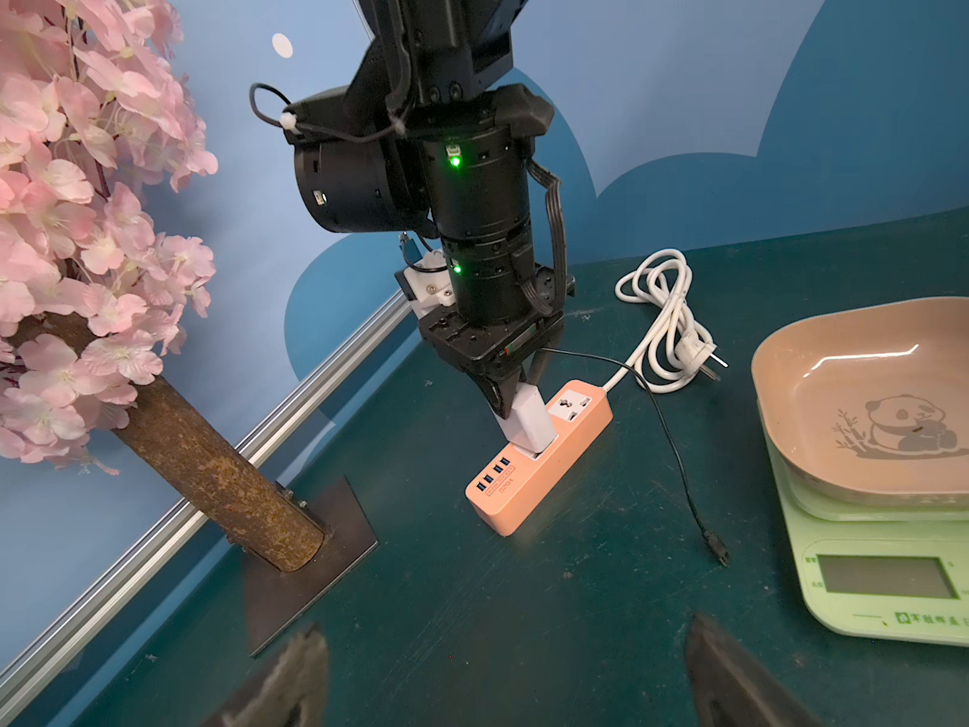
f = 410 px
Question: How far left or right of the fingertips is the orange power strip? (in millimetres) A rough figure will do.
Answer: right by 12 millimeters

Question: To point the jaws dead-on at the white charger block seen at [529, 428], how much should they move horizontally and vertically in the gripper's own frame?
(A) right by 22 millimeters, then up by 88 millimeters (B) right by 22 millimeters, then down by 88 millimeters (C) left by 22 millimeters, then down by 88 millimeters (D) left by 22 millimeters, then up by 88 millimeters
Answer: B

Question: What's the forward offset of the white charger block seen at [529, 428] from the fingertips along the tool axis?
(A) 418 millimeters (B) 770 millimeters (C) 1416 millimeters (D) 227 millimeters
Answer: D

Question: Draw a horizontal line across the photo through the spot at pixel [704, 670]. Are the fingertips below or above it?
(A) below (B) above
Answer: B

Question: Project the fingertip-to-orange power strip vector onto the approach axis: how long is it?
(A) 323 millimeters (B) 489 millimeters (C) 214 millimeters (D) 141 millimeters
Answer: C

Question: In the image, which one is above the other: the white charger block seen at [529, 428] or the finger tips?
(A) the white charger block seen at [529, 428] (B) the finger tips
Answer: A

